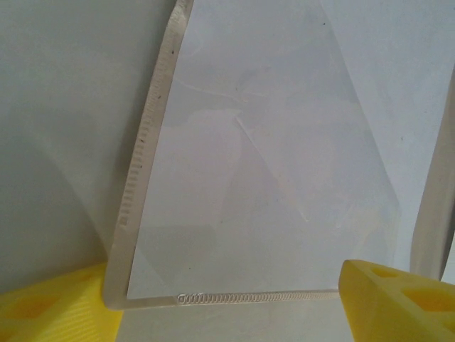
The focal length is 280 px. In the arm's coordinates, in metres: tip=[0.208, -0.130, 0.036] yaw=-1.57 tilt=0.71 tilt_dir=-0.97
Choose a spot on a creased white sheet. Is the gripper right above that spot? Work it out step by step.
Creased white sheet: pixel (263, 178)
Spot straight below the gripper: (202, 256)
Offset right in the picture: about 0.030 m
Offset up in the picture: about 0.029 m
Picture right, in the arm's axes = (cos(yaw), sin(yaw)) = (cos(-1.57), sin(-1.57)) = (0.001, -1.000)
Picture up, in the arm's axes = (-sin(yaw), cos(yaw)) = (1.000, 0.001)
Move = offset right * picture right + offset up * picture up = 0.030 * (0.001, -1.000) + 0.029 * (1.000, 0.001) = (0.029, -0.030) m
Goal = tip + move = (0.208, -0.130) + (0.029, -0.030) = (0.237, -0.160) m
Distance to move = sqrt(0.029^2 + (-0.030)^2) = 0.042 m
Lined up (within 0.02 m)? 0.042 >= 0.02, so no
